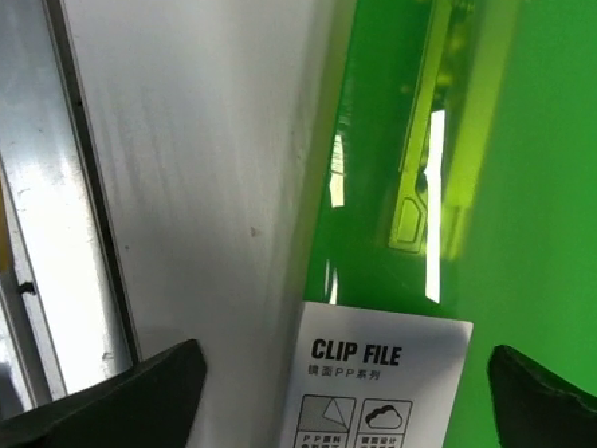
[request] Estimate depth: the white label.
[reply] About 15.1cm.
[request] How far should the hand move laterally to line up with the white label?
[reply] Right 0.8cm.
